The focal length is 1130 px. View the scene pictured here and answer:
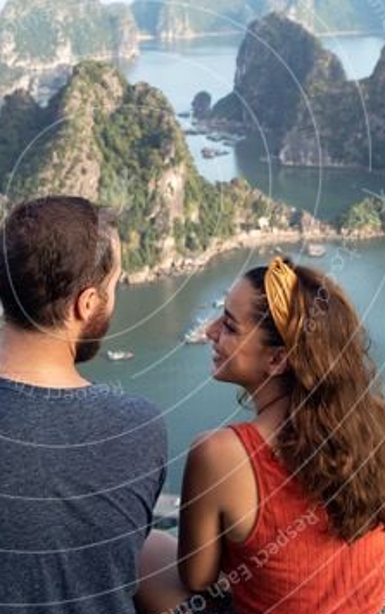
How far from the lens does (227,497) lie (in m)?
1.04

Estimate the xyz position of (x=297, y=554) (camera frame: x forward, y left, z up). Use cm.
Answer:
(109, -10, -23)

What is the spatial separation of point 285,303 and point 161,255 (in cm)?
1658

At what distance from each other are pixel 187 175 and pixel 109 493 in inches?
712

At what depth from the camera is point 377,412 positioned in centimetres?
109

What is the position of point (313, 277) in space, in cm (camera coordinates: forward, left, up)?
(105, -11, 3)

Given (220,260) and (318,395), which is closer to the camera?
(318,395)

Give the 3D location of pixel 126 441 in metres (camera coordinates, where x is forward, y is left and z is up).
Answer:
(1.01, 0.06, -0.12)

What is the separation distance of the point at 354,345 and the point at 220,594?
0.30 metres

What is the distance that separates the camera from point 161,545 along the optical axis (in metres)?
1.21

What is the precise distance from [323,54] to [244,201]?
616 cm

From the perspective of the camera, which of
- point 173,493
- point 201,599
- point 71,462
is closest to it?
point 71,462

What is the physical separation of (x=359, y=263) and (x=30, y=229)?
17.6 metres

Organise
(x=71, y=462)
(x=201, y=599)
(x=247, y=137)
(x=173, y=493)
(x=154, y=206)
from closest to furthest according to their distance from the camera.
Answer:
(x=71, y=462), (x=201, y=599), (x=173, y=493), (x=154, y=206), (x=247, y=137)

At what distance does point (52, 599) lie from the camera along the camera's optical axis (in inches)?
39.8

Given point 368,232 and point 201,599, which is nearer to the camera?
point 201,599

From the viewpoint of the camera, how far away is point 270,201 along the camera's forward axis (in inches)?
721

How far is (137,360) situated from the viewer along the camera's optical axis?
13701 mm

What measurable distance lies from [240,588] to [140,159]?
54.1 feet

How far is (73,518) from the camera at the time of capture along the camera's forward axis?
991 millimetres

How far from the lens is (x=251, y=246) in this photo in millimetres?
19689

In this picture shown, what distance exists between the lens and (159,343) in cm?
1435

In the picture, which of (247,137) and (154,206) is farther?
(247,137)
